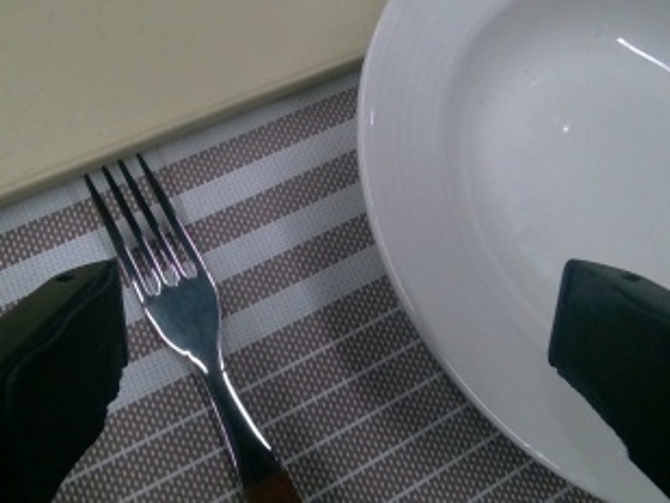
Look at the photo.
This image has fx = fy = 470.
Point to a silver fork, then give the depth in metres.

185,304, 0.150 m

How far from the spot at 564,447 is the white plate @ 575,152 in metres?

0.107

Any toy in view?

Nope

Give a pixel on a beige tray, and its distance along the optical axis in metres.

55,87, 0.156 m

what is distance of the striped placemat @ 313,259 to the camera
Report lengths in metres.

0.163

